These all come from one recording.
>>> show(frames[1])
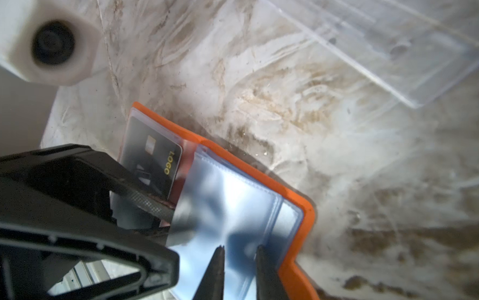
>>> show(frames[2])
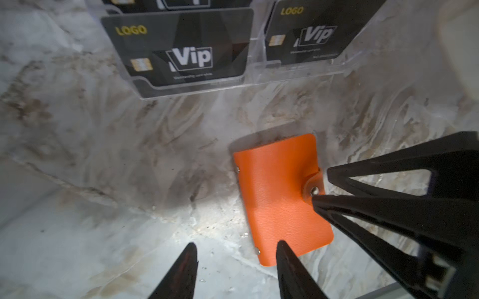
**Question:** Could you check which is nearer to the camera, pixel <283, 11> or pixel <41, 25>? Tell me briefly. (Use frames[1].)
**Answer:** Going with pixel <41, 25>.

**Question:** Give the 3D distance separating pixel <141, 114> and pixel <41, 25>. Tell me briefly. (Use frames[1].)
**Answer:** I'd say 64 millimetres.

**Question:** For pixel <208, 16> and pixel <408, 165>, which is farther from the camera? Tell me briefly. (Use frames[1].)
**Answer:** It would be pixel <208, 16>.

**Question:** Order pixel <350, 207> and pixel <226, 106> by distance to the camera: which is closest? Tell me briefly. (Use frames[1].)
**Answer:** Looks like pixel <350, 207>.

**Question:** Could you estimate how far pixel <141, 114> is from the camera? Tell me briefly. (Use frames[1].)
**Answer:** I'd say 131 millimetres.

